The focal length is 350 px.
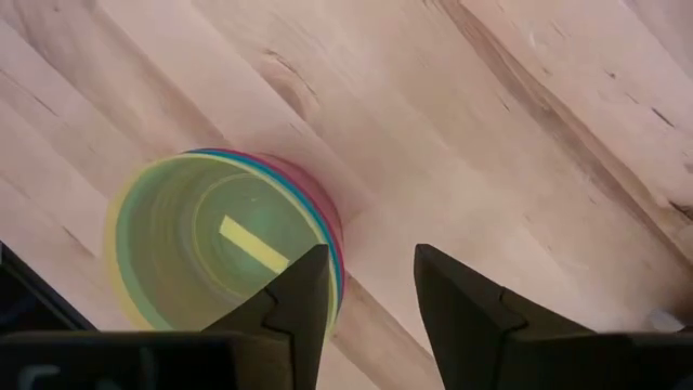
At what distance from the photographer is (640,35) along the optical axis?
15.0 centimetres

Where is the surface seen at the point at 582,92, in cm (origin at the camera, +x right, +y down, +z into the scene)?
(11.0, -4.8, 16.0)

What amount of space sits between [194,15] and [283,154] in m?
0.087

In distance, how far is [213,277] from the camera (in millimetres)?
210

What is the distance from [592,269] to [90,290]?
0.329 m

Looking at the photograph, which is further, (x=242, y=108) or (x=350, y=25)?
(x=242, y=108)

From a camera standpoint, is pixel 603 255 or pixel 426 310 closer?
pixel 426 310

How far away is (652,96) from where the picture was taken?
15.5 centimetres

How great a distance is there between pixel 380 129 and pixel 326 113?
0.099 ft

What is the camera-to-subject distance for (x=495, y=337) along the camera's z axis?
6.2 centimetres

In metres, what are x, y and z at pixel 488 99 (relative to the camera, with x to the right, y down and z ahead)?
(0.070, -0.047, 0.169)

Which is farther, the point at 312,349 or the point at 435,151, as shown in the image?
the point at 435,151

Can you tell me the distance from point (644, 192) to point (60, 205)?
1.147 feet

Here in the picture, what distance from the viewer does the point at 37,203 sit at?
0.245 m

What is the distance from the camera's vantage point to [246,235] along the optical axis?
205 millimetres

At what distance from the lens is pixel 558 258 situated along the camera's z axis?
18.3 centimetres

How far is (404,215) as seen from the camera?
194 millimetres
